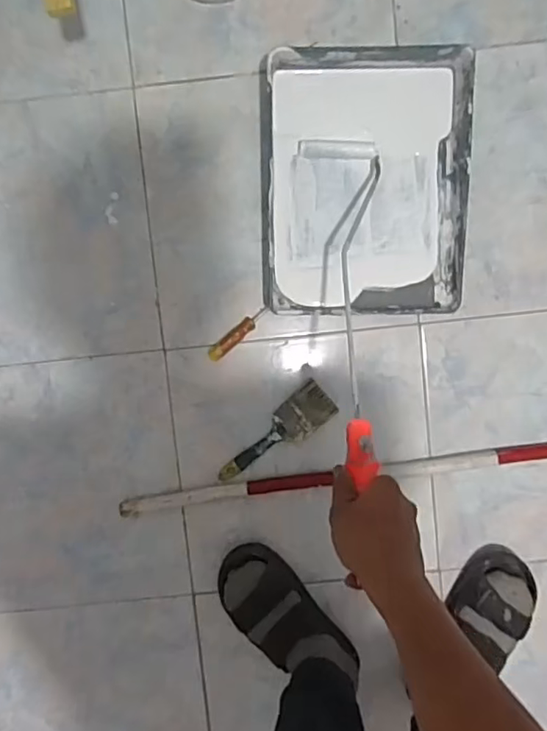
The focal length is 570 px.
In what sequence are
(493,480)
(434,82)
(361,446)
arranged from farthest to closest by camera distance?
(493,480)
(434,82)
(361,446)

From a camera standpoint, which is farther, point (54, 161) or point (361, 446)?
point (54, 161)

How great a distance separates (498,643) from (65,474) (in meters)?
0.69

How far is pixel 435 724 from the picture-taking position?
1.203 ft

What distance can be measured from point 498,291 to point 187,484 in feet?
1.81

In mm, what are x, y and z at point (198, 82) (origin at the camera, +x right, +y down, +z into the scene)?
(-110, -410, 814)

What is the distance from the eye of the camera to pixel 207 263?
2.812 ft

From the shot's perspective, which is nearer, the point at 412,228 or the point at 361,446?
the point at 361,446

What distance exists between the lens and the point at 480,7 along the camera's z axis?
0.82 metres

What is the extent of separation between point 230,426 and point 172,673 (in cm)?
41.9

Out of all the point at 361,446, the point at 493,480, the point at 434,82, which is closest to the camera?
the point at 361,446

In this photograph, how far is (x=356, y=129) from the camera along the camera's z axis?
2.691 feet

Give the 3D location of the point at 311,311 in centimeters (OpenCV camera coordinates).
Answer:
(5.4, -7.9, 82.4)

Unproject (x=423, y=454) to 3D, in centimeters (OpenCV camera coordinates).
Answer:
(22.9, 13.6, 89.4)

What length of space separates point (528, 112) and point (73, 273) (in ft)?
2.33

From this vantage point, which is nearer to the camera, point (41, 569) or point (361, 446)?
point (361, 446)

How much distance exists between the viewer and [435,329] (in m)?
0.87

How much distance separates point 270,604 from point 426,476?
0.998 ft

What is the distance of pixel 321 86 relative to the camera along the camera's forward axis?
2.642 ft

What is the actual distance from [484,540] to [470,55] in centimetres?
70.0

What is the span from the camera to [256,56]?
0.83 meters

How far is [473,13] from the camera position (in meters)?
0.82

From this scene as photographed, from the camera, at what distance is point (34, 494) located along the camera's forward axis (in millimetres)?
870
